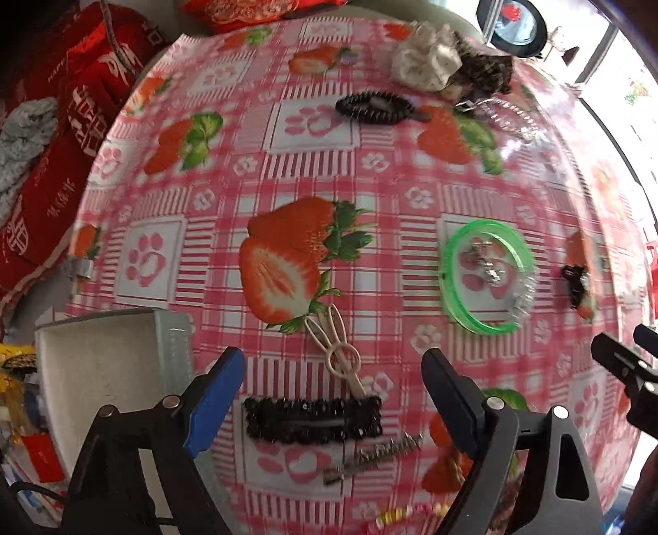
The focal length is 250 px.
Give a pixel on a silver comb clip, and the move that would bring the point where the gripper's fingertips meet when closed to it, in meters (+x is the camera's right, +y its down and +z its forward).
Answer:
[372, 457], offset (0.025, 0.073, -0.004)

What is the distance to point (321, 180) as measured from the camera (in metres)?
0.167

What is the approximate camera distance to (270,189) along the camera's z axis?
0.167 meters

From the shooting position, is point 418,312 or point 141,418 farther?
point 418,312

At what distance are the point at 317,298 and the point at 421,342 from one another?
68 mm

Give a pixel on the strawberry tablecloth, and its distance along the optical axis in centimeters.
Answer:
(288,173), 17.0 centimeters

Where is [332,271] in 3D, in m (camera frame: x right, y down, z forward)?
(0.000, -0.006, 0.152)

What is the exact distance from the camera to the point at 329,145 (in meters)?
0.174

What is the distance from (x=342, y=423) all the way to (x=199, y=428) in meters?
0.088

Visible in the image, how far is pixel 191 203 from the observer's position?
16.9cm

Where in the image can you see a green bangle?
[485, 276]

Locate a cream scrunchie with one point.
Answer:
(425, 61)

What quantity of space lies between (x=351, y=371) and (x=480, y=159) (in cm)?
19.4

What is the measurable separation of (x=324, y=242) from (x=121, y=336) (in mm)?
168

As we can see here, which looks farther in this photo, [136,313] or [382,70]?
[382,70]

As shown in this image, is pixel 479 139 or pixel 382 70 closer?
pixel 479 139

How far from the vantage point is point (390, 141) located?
174mm

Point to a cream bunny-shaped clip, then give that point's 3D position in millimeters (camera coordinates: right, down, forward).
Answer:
(335, 350), at (2, 39, 142)

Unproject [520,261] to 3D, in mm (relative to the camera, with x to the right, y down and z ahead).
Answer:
(138, -15, 148)

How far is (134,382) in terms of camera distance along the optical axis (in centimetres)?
13.4

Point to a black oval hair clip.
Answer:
(374, 107)

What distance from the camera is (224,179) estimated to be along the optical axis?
17.2 centimetres

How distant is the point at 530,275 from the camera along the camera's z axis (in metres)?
0.146
